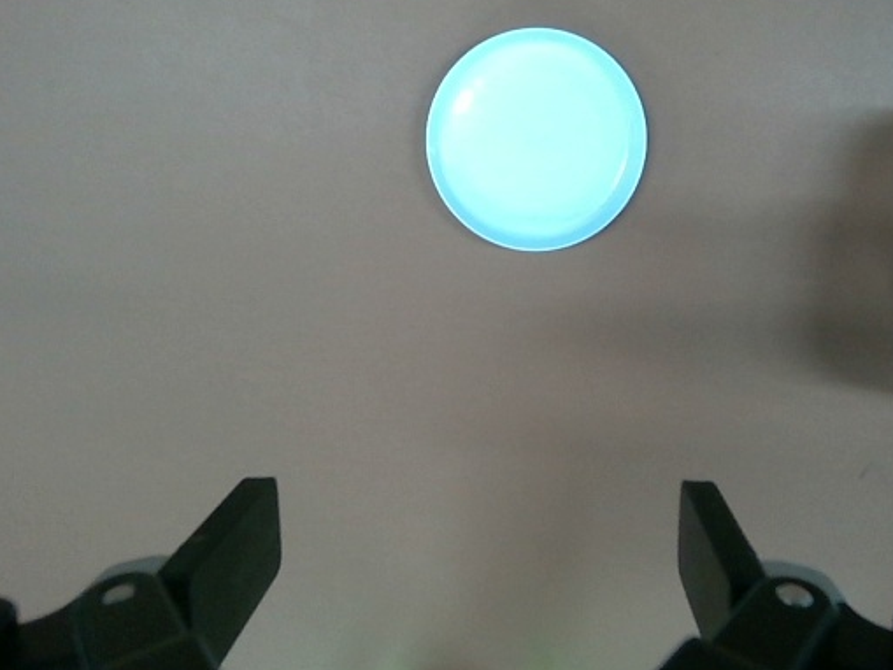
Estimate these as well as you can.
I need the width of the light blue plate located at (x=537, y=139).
About 19 cm.
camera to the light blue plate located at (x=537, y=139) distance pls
About 59 cm.
